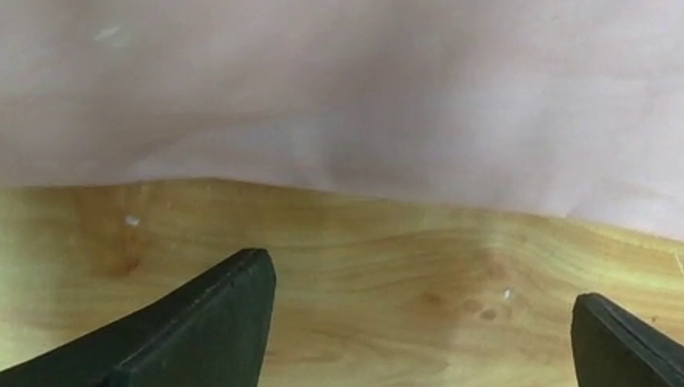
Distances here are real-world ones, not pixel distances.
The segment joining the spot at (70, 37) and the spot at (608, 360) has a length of 12 cm.
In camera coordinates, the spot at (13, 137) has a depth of 14 cm.
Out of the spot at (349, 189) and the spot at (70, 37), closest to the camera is the spot at (70, 37).
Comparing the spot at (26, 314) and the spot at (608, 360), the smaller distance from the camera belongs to the spot at (608, 360).
